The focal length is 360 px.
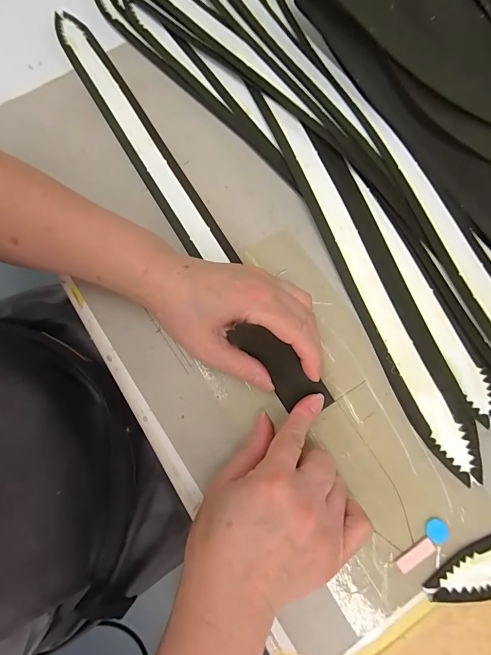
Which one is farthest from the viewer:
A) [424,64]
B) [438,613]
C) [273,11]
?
[273,11]

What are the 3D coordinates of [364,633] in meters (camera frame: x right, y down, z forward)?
(0.083, 0.213, 0.250)

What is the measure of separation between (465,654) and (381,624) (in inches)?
2.28

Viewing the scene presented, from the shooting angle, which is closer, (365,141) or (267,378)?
(267,378)

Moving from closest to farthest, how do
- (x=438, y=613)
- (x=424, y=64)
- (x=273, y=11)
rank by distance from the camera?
(x=438, y=613) → (x=424, y=64) → (x=273, y=11)

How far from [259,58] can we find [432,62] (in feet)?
0.501

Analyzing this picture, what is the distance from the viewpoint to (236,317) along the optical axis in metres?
0.242

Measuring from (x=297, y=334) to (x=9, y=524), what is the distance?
8.63 inches

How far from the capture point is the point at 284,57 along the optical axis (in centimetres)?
33.4

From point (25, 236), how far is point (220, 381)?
0.575 ft

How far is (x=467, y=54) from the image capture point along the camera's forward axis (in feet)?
1.053

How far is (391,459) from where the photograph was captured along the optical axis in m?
0.273

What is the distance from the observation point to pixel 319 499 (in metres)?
0.223

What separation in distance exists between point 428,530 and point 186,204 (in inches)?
12.67

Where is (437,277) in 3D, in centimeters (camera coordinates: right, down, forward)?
(15.4, -4.0, 28.7)

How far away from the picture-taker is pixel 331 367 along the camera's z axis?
0.956ft

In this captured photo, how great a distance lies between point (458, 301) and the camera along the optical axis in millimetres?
281

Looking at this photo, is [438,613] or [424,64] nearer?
[438,613]

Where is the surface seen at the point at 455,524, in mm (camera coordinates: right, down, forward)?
(154, 145, 263)

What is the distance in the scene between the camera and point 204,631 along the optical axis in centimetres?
19.5

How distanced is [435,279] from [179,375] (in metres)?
0.220

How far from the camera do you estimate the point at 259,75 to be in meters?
0.332
